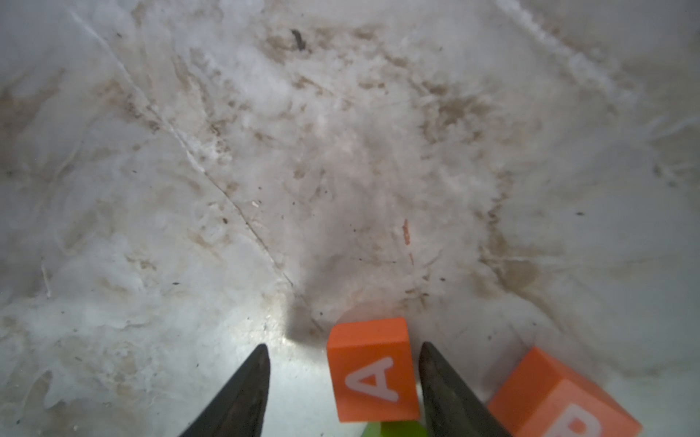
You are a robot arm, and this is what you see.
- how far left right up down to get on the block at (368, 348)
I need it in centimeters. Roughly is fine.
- right 1cm, up 1cm
